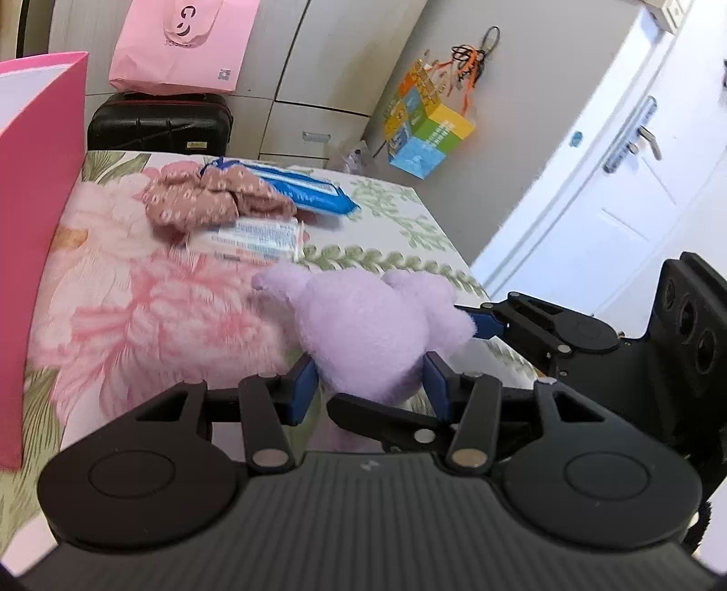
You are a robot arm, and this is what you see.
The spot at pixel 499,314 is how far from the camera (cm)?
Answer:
Around 18.9 centimeters.
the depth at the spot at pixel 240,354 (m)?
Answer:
0.184 meters from the camera.
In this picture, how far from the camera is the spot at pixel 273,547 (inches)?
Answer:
I'd say 1.5 inches.
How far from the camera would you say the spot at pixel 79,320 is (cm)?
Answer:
Close to 14.5 centimeters.
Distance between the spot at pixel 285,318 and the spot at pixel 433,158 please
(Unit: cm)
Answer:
Around 63.6 centimeters.
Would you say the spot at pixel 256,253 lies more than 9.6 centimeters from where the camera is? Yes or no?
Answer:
yes
